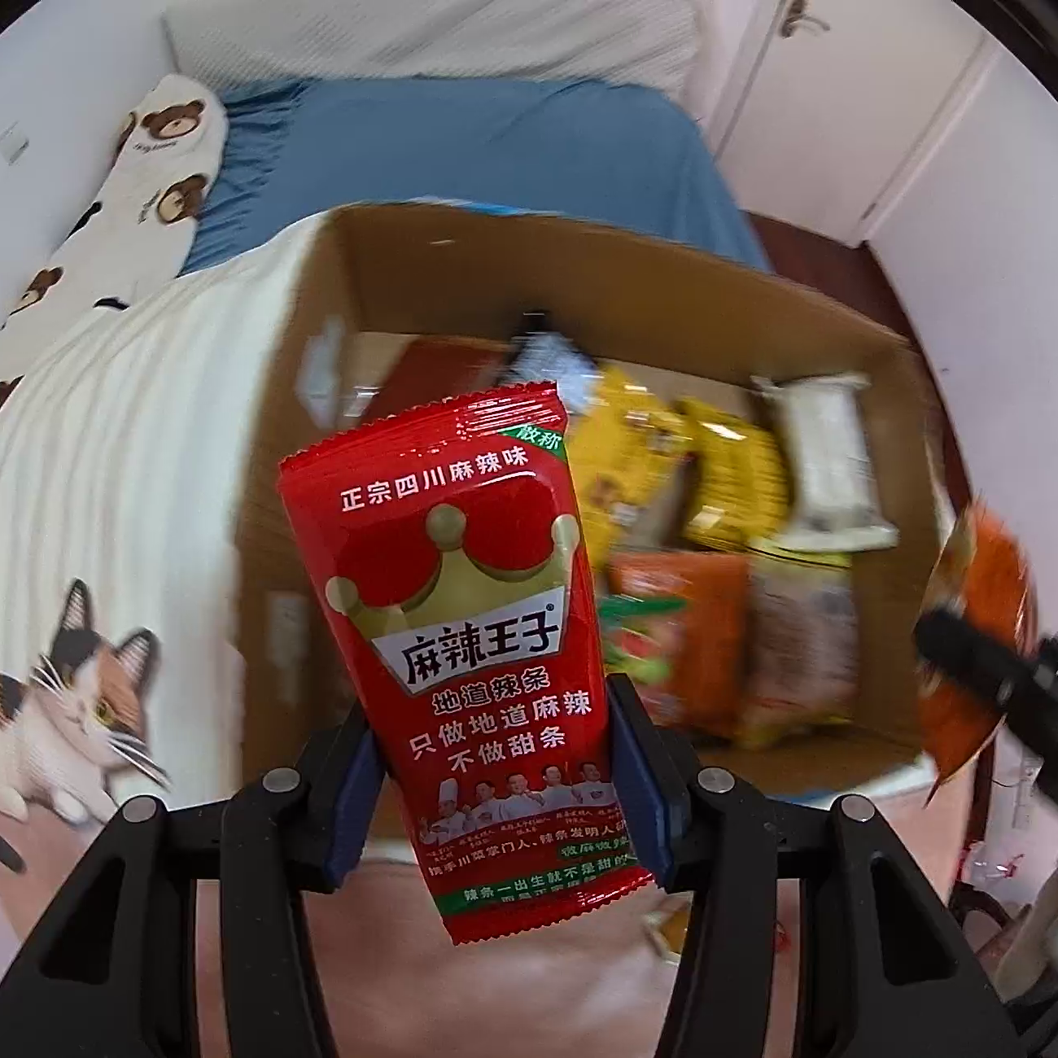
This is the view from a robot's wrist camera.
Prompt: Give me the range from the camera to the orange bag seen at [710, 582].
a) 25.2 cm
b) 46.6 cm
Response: a) 25.2 cm

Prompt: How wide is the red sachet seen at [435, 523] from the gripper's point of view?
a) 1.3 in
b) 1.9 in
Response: b) 1.9 in

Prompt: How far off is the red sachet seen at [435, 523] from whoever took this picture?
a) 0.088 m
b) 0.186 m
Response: a) 0.088 m

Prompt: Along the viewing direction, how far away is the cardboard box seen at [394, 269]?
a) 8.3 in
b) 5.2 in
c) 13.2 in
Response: a) 8.3 in

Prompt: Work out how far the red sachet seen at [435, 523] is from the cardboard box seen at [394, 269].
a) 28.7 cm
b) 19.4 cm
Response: b) 19.4 cm

